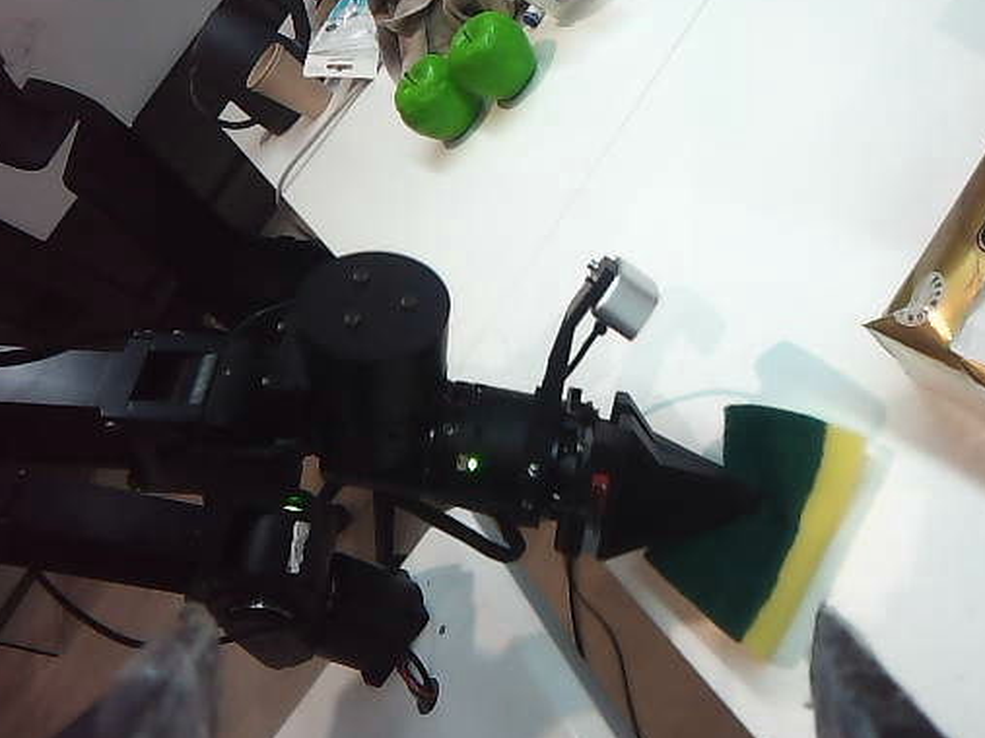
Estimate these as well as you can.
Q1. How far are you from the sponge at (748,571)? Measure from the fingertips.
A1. 322 millimetres

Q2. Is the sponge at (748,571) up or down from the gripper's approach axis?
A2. down

